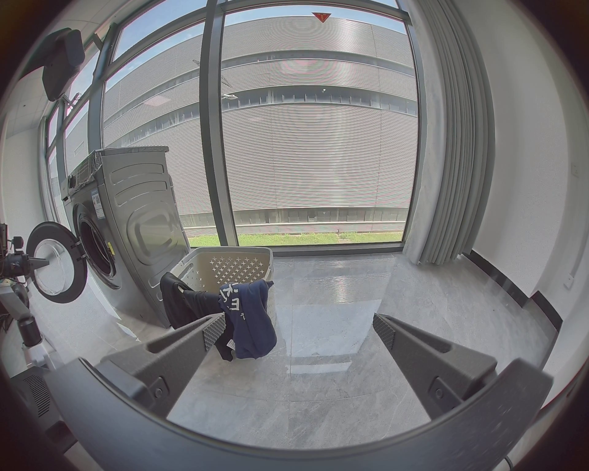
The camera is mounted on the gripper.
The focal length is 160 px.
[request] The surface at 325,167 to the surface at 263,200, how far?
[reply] They're about 49.0 cm apart.
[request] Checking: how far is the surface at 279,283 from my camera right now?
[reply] Roughly 96.3 cm.
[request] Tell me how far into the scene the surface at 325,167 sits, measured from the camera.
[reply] Its depth is about 102.4 cm.
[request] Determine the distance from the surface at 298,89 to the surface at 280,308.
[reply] About 130.9 cm, straight-line.
